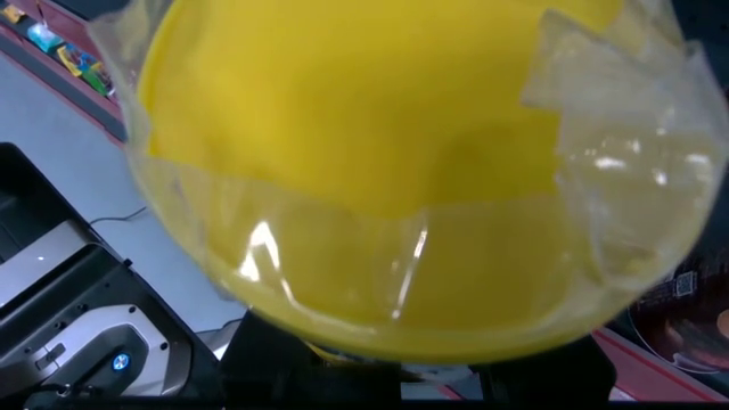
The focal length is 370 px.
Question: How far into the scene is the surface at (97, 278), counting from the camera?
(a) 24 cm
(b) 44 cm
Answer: b

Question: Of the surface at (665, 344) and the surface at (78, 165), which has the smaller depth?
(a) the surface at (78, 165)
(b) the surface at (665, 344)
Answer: b

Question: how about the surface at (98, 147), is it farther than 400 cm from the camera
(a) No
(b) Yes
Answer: a

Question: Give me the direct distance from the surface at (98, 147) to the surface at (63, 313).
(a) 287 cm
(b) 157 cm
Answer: b

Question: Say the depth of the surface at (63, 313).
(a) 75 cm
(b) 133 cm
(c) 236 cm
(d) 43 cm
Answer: d

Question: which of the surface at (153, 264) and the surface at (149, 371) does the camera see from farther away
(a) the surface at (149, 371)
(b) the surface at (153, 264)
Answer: b

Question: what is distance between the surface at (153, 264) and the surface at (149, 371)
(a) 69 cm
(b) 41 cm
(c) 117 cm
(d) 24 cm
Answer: c

